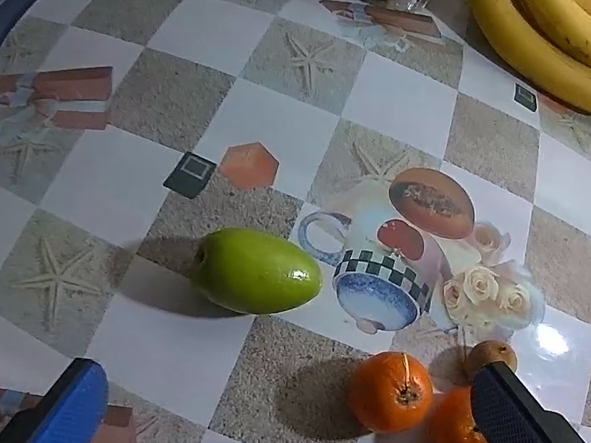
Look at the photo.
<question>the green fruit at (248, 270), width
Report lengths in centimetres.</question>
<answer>About 3.5 centimetres</answer>
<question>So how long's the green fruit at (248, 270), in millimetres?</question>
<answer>About 55 millimetres</answer>
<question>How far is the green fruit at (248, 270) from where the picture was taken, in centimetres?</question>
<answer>About 17.8 centimetres</answer>
